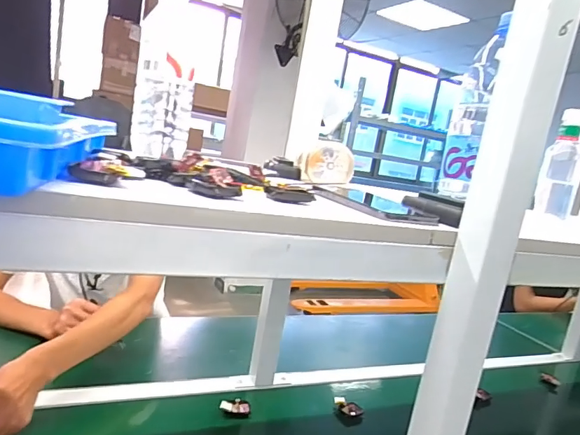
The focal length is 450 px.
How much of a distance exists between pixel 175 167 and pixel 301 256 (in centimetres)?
14.7

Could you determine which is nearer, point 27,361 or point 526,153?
point 526,153

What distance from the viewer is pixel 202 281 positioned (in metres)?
2.859

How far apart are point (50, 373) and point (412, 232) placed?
0.568 meters

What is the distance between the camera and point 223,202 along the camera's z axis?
0.381 m

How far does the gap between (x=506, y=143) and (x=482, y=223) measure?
2.92 inches

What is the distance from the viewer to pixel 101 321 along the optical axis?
2.449ft

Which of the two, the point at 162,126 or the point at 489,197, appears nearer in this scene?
the point at 489,197

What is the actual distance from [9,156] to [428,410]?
1.409 feet

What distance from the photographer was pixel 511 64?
409 millimetres

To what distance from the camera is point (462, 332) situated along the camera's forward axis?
43.2 centimetres

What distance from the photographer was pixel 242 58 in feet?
9.196

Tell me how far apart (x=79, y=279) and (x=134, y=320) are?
274mm

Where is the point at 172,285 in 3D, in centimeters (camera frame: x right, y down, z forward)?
(-72.3, 41.9, 279.0)

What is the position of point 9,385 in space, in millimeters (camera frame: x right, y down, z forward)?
(-385, 231, 620)

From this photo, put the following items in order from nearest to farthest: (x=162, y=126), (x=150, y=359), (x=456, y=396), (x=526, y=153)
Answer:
(x=526, y=153) < (x=456, y=396) < (x=162, y=126) < (x=150, y=359)

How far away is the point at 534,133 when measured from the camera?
1.295 feet

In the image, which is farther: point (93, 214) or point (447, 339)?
point (447, 339)

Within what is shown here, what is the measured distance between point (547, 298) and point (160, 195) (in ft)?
5.404

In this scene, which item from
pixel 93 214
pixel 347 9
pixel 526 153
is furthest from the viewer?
pixel 347 9

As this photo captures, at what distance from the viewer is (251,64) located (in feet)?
8.681

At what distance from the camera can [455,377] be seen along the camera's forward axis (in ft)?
1.434

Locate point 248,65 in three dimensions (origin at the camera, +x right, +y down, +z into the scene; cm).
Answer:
(-24.5, -89.6, 269.4)
